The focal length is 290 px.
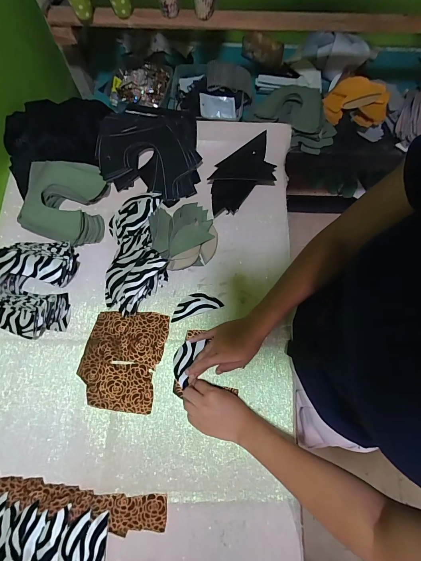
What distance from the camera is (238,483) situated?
1.569 ft

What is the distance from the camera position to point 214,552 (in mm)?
451

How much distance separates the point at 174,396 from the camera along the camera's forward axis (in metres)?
0.51

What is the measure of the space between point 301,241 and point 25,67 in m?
1.24

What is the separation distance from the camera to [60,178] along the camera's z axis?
588 mm

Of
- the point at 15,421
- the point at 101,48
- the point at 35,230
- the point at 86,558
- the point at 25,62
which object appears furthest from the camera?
the point at 101,48

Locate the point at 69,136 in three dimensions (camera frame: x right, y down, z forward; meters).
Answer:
(-0.300, -0.307, 0.612)

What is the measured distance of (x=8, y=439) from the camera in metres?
0.49

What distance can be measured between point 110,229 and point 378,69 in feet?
3.38

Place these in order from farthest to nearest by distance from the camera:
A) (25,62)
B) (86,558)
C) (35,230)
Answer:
(25,62) → (35,230) → (86,558)

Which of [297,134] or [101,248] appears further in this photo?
[297,134]

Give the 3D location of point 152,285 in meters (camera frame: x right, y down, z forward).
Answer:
(-0.113, 0.009, 0.552)

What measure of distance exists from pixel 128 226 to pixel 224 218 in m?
0.20

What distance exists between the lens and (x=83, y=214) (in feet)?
1.91

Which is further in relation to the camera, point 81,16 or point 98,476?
point 81,16

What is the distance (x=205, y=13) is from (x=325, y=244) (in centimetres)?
57.9

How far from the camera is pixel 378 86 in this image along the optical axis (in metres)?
0.81

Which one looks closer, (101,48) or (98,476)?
(98,476)

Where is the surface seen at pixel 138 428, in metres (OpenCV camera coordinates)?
(-0.125, 0.256, 0.496)

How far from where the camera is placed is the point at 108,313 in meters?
0.55

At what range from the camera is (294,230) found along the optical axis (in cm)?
148.5

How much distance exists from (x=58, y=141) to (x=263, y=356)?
60.8 cm

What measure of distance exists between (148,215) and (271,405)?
43.8cm
